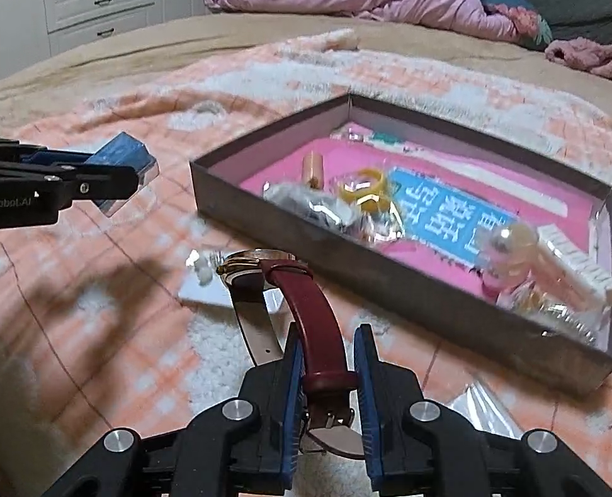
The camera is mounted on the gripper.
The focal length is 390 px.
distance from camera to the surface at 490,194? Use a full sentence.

The picture puts the surface at 490,194 at a depth of 319 millimeters.

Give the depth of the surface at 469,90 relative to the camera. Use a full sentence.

The depth at the surface at 469,90 is 579 millimeters.

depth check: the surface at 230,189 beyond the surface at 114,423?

yes

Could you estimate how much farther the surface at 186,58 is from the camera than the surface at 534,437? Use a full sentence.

Relative to the camera, the surface at 186,58 is deeper than the surface at 534,437 by 677 millimeters.

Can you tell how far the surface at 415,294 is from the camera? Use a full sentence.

From the viewpoint of this photo, the surface at 415,294 is 200 millimeters away.

